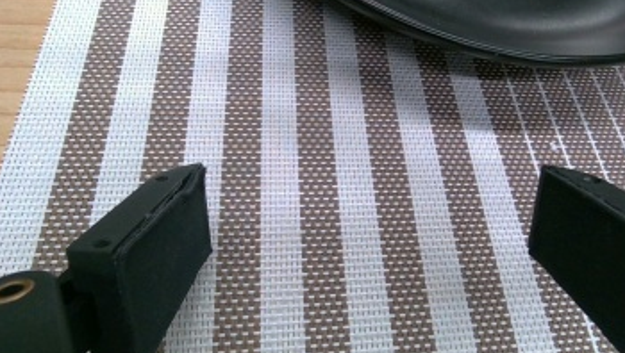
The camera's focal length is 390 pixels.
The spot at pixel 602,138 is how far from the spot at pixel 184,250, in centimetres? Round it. around 14 centimetres
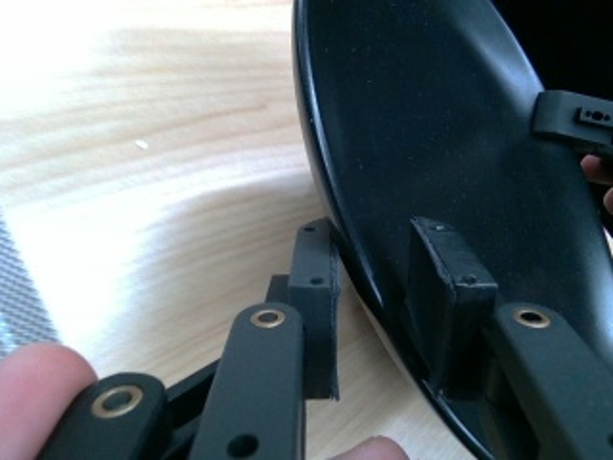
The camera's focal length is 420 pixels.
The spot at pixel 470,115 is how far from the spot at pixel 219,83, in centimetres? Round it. around 14 centimetres
